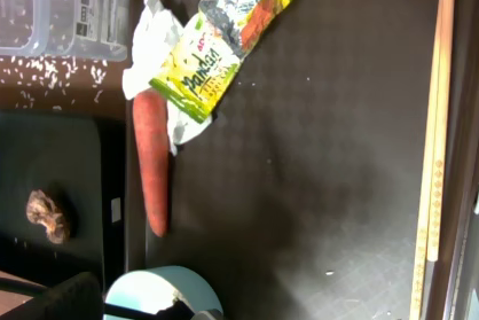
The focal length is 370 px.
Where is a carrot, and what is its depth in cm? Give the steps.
Pixel: (150, 104)
Edge pixels: (149, 90), (154, 233)
Apparent span = sqrt((154 - 149)**2 + (233 - 90)**2) = 143 px
True span ~ 13.3 cm
Distance = focal length * true span / apparent span = 370 * 13.3 / 143 = 34.4 cm
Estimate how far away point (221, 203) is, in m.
0.33
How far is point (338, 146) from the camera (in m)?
0.28
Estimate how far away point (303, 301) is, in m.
0.31
